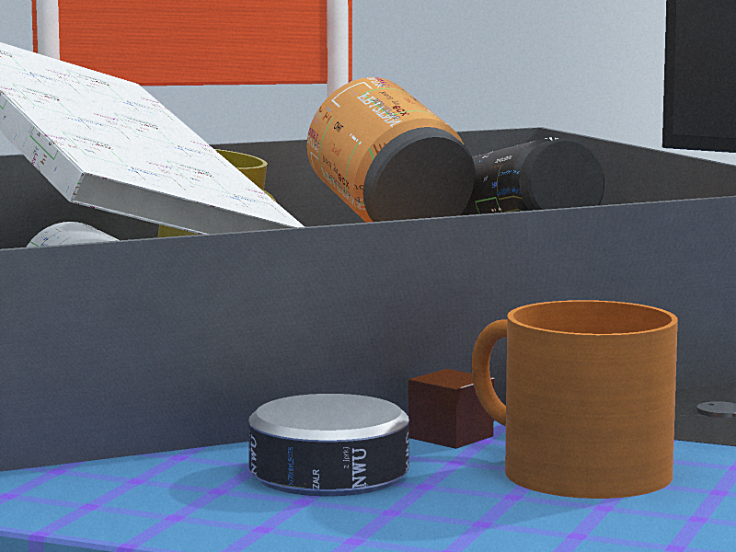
What's the depth of the cube @ column 447, row 409 in this frame? Use a full sentence.
=> The distance between the lens and the cube @ column 447, row 409 is 42.5 inches.
Which is the more distant of the jar @ column 389, row 154 and the can @ column 328, row 444? Use a full sentence.
=> Looking at the jar @ column 389, row 154 and the can @ column 328, row 444, the one further back is the jar.
Q: distance between the can @ column 328, row 444 and the mug @ column 584, row 396? Use a full sentence.
=> distance from the can @ column 328, row 444 to the mug @ column 584, row 396 is roughly 5.2 inches
Between the surface at column 328, row 347 and the cube @ column 447, row 409, how far is it? Use a full sentence.
=> From the cube @ column 447, row 409 to the surface at column 328, row 347 it is 3.1 inches.
Estimate how far the surface at column 108, row 437 lies from the jar @ column 389, row 154 in the physical scene. Use a full sentence.
=> The segment joining the jar @ column 389, row 154 and the surface at column 108, row 437 has a length of 13.2 inches.
How far off is the mug @ column 584, row 396 from whoever took this picture? Use a full sentence.
=> The mug @ column 584, row 396 appears at a camera distance of 38.6 inches.
